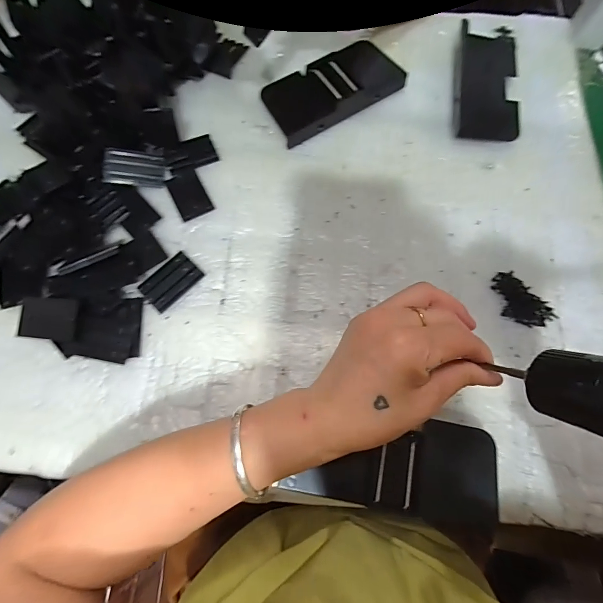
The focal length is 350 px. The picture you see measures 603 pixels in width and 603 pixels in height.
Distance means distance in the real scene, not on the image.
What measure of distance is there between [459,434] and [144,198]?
0.358 metres

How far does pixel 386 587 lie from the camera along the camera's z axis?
22.7cm

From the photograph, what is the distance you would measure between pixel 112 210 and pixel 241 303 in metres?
0.157

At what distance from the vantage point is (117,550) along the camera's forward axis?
0.189 m

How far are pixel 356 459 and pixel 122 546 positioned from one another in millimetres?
168

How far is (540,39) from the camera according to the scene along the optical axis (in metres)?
0.440

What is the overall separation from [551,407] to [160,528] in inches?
8.41

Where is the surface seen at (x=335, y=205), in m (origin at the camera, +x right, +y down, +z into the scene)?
(0.036, -0.099, 0.359)

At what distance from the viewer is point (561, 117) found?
0.404m

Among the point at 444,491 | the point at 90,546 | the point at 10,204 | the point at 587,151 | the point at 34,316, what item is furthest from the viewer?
the point at 587,151

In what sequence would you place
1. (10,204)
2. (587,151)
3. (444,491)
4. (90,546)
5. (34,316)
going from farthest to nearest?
(587,151), (10,204), (34,316), (444,491), (90,546)

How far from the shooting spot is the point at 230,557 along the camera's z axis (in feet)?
1.158

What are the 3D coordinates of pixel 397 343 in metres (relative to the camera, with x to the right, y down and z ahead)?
(0.050, 0.022, 0.179)

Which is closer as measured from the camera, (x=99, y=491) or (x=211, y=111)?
(x=99, y=491)

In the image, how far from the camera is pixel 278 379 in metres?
0.308

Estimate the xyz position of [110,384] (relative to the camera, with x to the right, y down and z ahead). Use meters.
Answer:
(-0.165, 0.071, 0.299)

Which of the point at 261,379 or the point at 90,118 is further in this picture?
the point at 90,118

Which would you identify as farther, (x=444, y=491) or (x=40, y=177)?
(x=40, y=177)

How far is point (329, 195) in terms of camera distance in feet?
1.192

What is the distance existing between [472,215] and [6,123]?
19.83 inches

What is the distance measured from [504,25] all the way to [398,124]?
8.88 inches

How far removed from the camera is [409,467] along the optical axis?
263 mm

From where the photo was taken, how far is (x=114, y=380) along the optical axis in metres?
0.300
